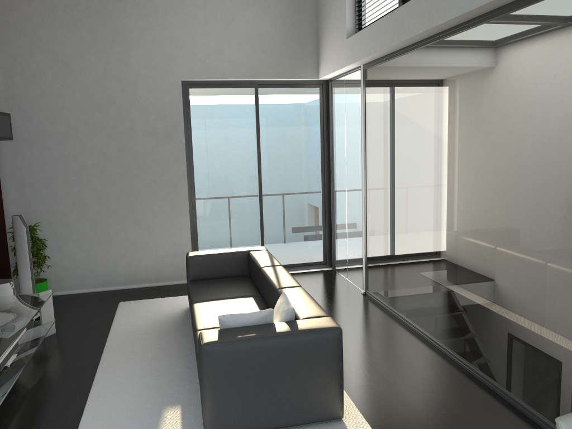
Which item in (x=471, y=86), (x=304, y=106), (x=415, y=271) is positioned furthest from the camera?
(x=304, y=106)

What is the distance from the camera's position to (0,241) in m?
5.94

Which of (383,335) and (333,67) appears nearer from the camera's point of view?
(383,335)

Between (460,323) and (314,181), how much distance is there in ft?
11.6

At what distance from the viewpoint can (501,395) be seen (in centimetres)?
354

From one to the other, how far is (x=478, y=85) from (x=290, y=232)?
3989mm

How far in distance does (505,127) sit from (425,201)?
1.23 m

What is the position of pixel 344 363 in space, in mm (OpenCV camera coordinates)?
(490, 1254, 4158)

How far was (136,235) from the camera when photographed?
21.5 feet

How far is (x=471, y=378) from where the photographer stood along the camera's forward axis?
3837mm

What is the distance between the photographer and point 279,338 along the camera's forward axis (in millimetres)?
3110

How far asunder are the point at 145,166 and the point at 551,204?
491 centimetres

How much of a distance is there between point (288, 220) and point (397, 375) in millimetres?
3504

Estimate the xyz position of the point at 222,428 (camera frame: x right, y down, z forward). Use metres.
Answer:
(-0.40, 1.33, 3.09)

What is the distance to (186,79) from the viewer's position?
6.42 m

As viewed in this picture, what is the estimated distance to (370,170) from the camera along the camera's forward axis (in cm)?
563

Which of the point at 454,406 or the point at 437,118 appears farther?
the point at 437,118

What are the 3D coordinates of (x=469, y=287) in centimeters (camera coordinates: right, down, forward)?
(143, 57, 386)

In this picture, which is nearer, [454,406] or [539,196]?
[539,196]

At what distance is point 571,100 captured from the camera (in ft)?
9.09

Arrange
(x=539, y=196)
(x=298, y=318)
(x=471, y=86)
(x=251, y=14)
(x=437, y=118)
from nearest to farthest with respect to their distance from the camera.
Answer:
(x=539, y=196), (x=298, y=318), (x=471, y=86), (x=437, y=118), (x=251, y=14)

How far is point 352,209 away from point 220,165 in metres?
1.91

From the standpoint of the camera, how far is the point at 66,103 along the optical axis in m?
6.14
